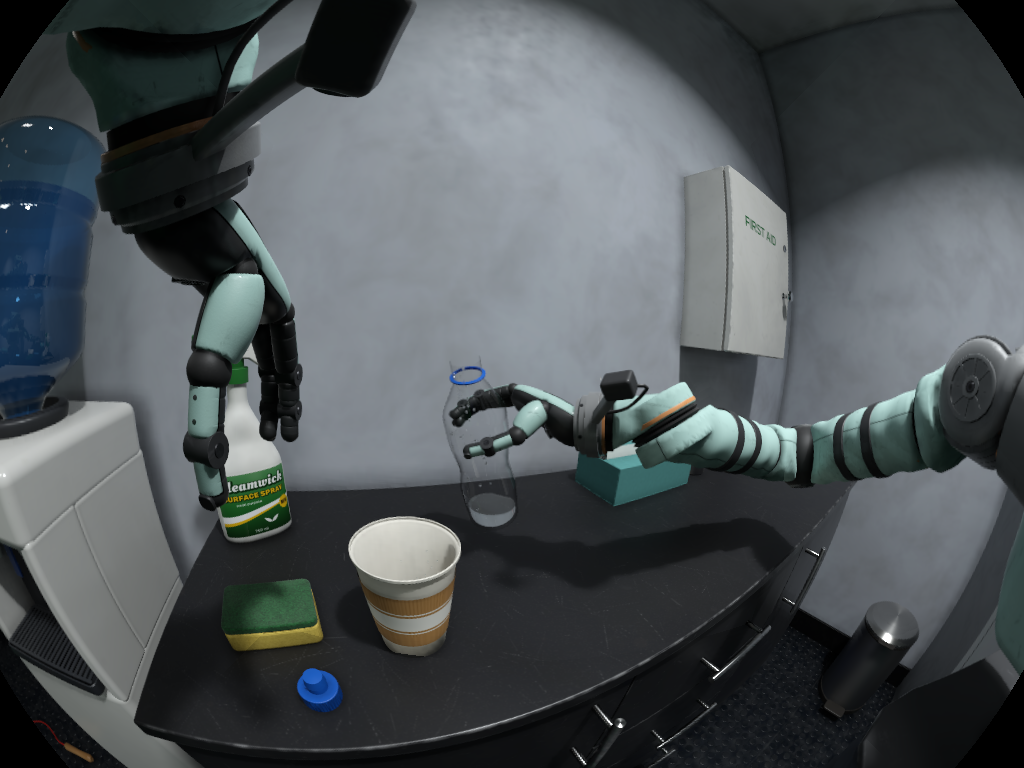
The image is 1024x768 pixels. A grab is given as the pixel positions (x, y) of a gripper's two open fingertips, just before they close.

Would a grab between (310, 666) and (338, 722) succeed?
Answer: Yes

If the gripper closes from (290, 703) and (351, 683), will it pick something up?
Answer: Yes

